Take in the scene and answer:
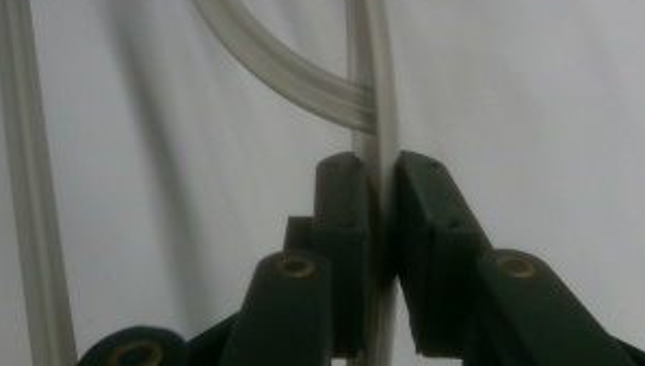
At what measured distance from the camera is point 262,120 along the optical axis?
0.194 meters

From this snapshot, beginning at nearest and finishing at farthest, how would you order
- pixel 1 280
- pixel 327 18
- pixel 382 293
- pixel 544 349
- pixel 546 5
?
1. pixel 544 349
2. pixel 382 293
3. pixel 1 280
4. pixel 327 18
5. pixel 546 5

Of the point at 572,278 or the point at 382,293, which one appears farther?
the point at 572,278

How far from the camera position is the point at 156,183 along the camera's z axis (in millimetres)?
183

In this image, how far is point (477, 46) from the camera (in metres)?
0.221

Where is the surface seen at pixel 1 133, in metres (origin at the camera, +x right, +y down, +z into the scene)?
(-0.116, -0.018, 0.171)

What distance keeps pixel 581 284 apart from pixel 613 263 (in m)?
0.022

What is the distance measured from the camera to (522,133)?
0.223 metres

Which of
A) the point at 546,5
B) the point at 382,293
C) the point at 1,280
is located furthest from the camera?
the point at 546,5

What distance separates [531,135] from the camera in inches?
8.81

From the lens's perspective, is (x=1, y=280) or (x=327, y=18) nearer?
(x=1, y=280)

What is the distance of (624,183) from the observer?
234 mm

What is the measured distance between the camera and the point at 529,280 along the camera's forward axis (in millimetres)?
65

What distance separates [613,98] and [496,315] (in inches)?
8.90

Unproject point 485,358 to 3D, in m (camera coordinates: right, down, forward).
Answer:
(0.023, 0.025, 0.067)

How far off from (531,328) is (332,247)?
29 mm

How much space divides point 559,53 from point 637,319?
13.6 centimetres

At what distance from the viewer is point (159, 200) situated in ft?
0.598

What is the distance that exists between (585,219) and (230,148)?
172 mm

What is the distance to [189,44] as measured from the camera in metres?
0.191

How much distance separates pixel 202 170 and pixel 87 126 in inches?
1.78

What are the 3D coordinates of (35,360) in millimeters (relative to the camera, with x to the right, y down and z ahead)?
(-99, 61, 168)

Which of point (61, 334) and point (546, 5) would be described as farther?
point (546, 5)
